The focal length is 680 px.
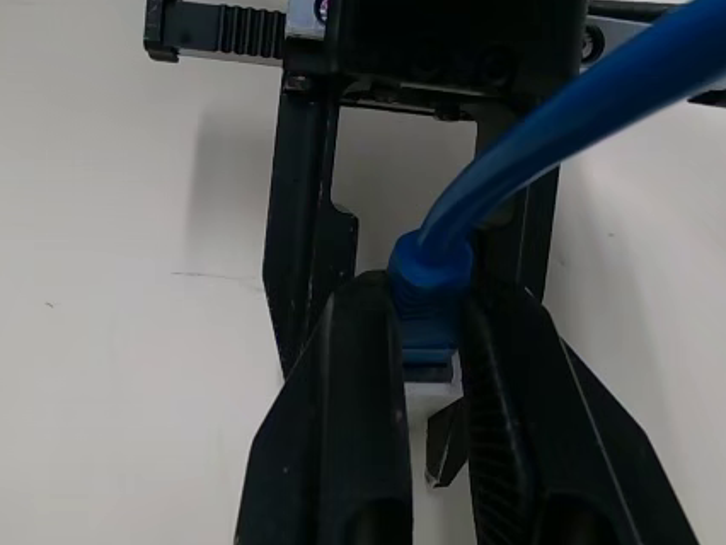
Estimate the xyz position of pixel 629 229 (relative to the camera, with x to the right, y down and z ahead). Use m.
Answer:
(0.074, -0.012, 0.186)

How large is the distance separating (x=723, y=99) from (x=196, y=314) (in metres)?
0.13

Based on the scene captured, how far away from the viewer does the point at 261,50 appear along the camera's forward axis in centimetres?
12.3

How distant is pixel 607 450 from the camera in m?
0.07

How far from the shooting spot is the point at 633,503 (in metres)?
0.06

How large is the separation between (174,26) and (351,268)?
0.06 m

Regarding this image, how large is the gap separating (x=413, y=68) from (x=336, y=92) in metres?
0.02

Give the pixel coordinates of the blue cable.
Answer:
(617, 97)

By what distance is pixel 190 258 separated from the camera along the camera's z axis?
16.2 centimetres

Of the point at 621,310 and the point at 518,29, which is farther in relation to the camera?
the point at 621,310

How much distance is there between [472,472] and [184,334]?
9.2 cm

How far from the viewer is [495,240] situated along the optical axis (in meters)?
0.12

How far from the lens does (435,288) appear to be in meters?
0.09

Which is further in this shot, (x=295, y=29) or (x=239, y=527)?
(x=295, y=29)

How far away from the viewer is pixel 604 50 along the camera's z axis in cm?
11.5

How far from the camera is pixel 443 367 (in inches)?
4.05

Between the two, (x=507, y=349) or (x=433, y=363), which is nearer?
(x=507, y=349)

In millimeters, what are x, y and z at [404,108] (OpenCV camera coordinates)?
(8, -30, 122)
